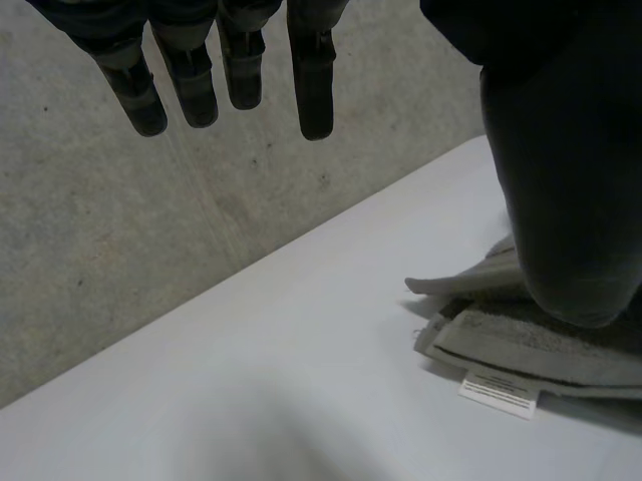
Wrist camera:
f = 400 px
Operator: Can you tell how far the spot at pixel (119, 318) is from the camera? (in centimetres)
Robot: 56.7 cm
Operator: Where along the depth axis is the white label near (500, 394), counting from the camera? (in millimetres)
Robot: 245 mm
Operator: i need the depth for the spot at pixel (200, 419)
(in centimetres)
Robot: 33.2 cm
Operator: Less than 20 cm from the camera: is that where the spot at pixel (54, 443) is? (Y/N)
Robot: N
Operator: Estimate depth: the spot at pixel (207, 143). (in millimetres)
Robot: 608 mm
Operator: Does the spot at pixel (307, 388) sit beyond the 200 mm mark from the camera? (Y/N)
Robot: Y
